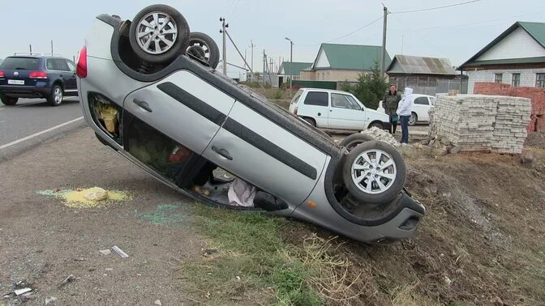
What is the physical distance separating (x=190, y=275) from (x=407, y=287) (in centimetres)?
244

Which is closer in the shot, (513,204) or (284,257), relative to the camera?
(284,257)

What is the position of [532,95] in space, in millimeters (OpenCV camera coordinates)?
(9200, -2024, 16766)

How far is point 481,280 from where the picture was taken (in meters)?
6.27

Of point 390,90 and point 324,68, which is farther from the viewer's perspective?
point 324,68

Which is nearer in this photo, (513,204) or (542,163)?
(513,204)

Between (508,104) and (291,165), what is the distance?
9066mm

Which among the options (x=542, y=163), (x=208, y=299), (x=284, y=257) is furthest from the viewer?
(x=542, y=163)

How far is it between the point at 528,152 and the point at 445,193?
187 inches

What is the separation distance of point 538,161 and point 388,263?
9.40 meters

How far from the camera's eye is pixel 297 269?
12.5 feet

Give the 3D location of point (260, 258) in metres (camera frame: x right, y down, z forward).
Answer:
(-0.10, 0.89, 3.97)

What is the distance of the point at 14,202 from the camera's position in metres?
4.98

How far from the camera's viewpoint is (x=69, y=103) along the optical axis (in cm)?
1783

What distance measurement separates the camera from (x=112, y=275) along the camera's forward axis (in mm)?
3477

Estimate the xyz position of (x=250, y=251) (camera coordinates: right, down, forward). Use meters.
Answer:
(-0.19, 0.85, 4.11)

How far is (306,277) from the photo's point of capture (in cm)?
373

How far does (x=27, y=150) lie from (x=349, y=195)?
5.85 meters

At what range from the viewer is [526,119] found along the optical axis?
11.8m

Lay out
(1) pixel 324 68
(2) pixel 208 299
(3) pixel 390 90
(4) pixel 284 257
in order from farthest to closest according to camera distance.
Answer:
(1) pixel 324 68, (3) pixel 390 90, (4) pixel 284 257, (2) pixel 208 299

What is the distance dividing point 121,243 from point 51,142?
18.9 feet

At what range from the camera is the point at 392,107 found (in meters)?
15.2

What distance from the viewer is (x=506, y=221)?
29.9 ft
